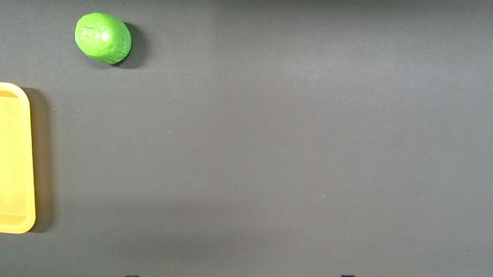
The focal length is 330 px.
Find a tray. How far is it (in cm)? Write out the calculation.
Pixel: (4, 220)
Endpoints: (7, 83), (7, 232)
Span in pixels = 232 - 83 = 149 px
Real span: about 26.2 cm
Depth = focal length * real span / span in pixels = 330 * 26.2 / 149 = 58.0 cm
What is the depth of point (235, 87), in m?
0.56
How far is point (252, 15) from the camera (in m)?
0.54
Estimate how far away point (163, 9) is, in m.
0.54
